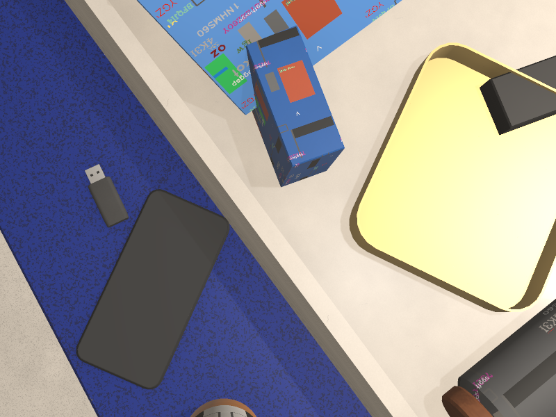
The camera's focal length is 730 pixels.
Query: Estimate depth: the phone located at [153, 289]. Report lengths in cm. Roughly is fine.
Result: 55
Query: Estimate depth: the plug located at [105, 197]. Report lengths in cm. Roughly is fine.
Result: 56
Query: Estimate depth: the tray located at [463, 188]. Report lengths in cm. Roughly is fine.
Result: 59
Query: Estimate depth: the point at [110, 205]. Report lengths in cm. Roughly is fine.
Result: 56
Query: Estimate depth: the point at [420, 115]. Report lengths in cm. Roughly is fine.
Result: 59
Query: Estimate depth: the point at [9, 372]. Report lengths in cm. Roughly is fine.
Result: 128
